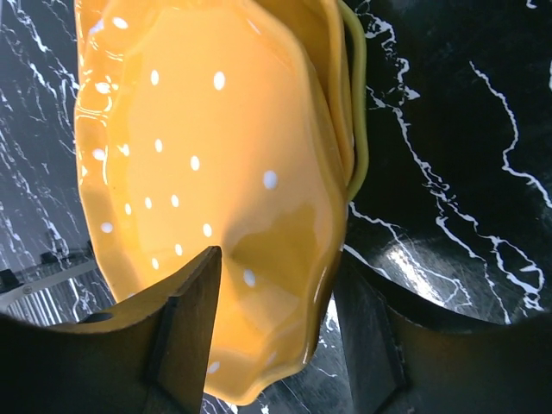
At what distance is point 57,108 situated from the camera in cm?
32.9

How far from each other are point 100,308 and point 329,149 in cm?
38.9

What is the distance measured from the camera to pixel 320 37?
0.385ft

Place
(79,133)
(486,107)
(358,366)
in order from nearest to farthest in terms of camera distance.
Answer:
(358,366)
(486,107)
(79,133)

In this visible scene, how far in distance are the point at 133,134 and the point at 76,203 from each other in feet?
0.696

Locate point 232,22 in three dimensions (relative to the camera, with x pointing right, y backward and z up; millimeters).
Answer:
(-19, -137, 77)

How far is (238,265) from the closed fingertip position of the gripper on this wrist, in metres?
0.024

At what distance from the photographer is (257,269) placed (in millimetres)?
155

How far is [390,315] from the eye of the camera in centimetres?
7.6

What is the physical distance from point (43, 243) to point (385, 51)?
49.7 centimetres

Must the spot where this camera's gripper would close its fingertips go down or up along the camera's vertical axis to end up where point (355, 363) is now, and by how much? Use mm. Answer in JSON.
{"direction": "down", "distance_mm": 28}

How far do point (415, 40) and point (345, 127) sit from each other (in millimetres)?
52

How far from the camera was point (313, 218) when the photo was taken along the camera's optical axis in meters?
0.129

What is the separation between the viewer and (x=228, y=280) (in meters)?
0.170

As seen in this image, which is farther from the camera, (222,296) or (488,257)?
(222,296)

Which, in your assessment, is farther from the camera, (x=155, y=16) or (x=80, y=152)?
(x=80, y=152)

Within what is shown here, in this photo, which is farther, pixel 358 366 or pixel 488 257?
pixel 488 257

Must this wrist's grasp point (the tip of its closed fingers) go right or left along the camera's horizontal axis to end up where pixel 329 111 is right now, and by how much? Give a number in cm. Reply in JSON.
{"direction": "right", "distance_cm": 1.9}

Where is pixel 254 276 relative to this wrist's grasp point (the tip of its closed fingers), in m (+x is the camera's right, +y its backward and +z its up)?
(-0.010, -0.008, -0.011)

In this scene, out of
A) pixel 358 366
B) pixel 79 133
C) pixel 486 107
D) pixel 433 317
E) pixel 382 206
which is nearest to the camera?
pixel 433 317

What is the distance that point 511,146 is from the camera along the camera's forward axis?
125mm

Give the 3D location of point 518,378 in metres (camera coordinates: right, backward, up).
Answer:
(0.028, -0.039, -0.019)

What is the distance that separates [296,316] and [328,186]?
0.188 ft

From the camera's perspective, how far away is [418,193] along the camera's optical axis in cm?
14.9

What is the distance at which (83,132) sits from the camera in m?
0.209

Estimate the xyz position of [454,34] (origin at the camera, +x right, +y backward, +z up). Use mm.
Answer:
(66, -126, 66)

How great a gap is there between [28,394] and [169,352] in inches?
1.60
